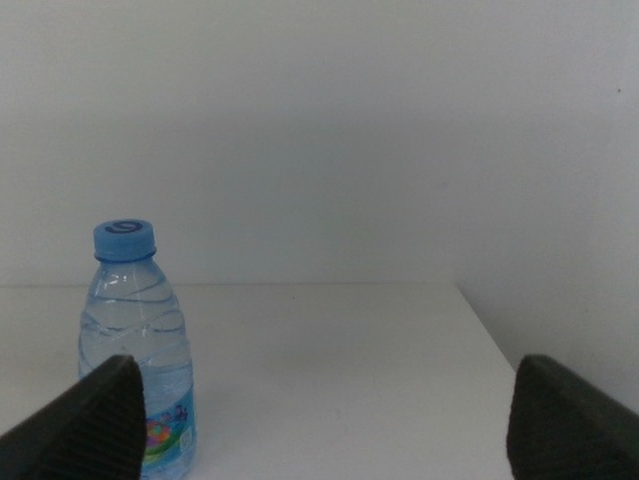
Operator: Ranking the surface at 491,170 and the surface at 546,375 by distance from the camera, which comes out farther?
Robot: the surface at 491,170
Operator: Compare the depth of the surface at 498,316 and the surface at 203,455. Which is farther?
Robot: the surface at 498,316
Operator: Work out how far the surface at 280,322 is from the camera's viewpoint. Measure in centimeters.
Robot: 57.2cm
